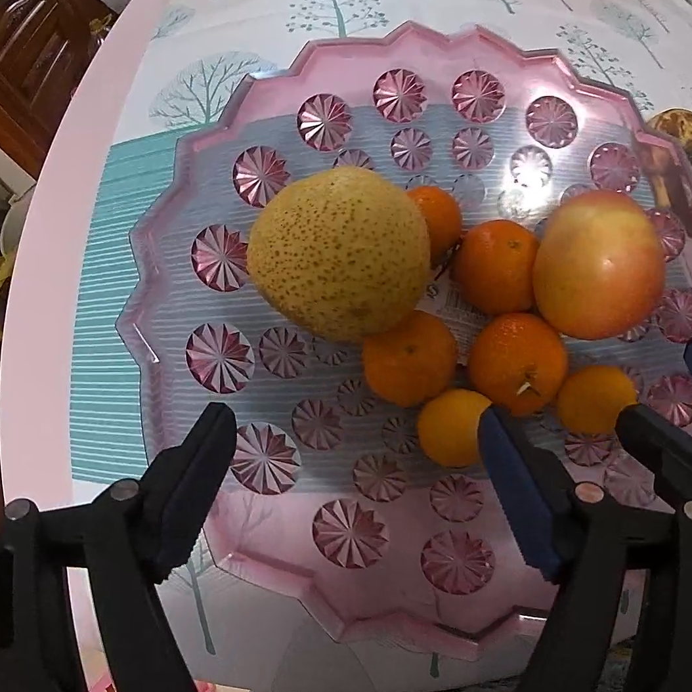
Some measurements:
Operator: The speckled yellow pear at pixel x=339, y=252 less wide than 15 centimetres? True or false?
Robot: True
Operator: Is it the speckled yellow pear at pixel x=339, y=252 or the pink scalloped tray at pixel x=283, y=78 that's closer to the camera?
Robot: The speckled yellow pear
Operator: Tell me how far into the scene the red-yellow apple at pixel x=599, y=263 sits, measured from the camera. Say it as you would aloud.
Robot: Thirteen centimetres
